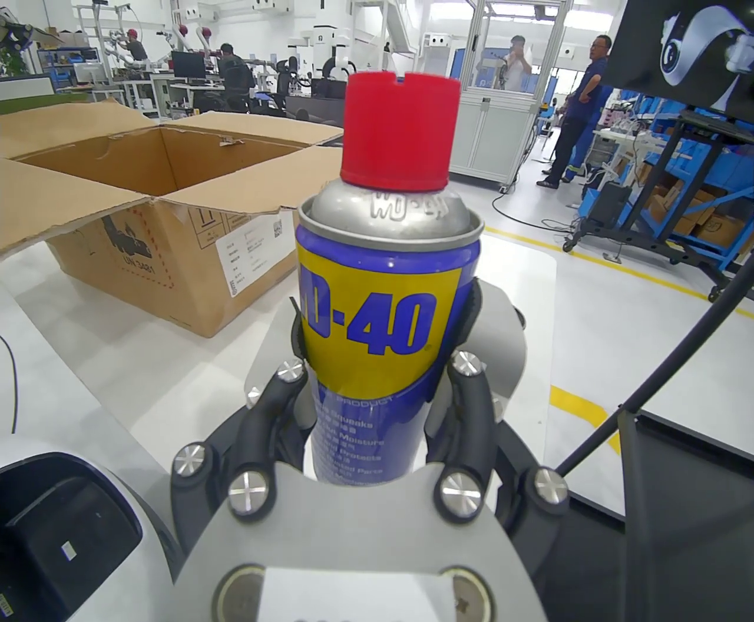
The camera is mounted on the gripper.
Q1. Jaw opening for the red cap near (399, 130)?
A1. 0.031 m

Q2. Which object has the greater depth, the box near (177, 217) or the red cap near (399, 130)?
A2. the box

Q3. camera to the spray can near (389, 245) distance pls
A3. 0.075 m

